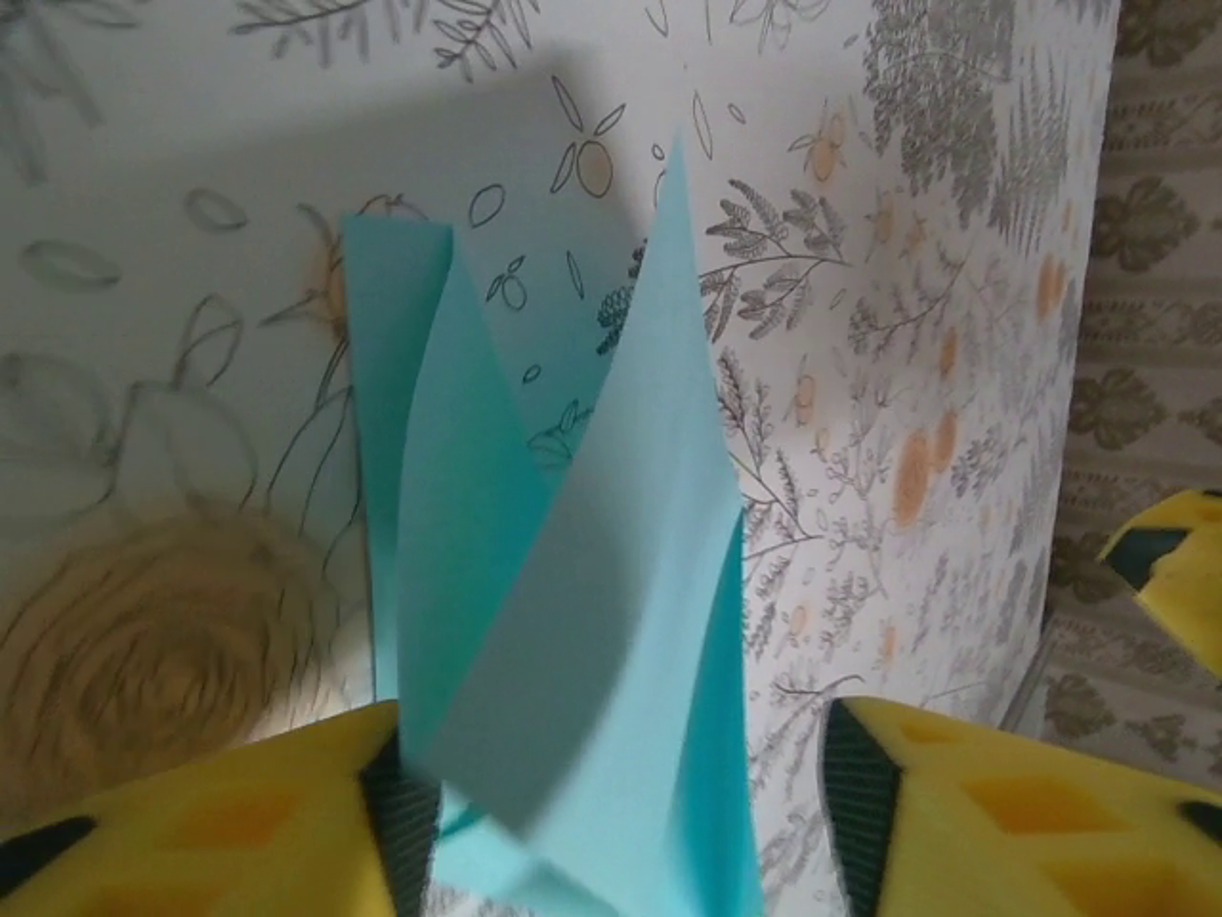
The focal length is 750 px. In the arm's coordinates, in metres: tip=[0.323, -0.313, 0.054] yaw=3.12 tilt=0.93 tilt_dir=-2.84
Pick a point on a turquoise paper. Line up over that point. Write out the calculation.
Turquoise paper: pixel (493, 564)
Spot straight below the gripper: (440, 652)
Offset right in the picture ≈ 0.005 m
Offset up in the picture ≈ 0.015 m
Picture right, in the arm's axes = (cos(yaw), sin(yaw)) = (cos(3.12), sin(3.12)) = (-1.000, 0.022)
Picture up, in the arm's axes = (-sin(yaw), cos(yaw)) = (-0.022, -1.000)
Move = offset right × picture right + offset up × picture up = 0.005 × (-1.000, 0.022) + 0.015 × (-0.022, -1.000) = (-0.005, -0.015) m
New position = tip + move = (0.323, -0.313) + (-0.005, -0.015) = (0.318, -0.328) m
Distance to move = √((-0.005)² + (-0.015)²) = 0.016 m
Already lined up (within 0.02 m)? 0.016 < 0.02, so yes
